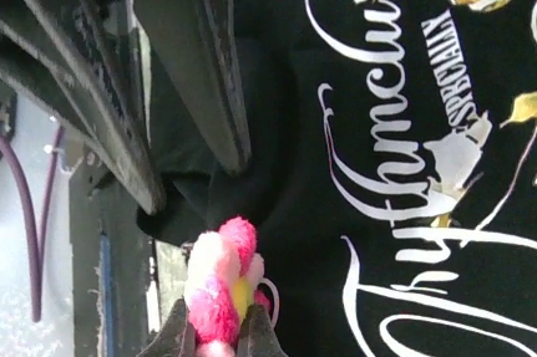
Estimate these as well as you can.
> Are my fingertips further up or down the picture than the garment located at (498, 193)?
down
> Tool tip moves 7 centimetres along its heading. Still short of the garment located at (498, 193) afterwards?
no
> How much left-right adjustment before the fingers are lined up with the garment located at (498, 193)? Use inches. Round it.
3 inches to the right
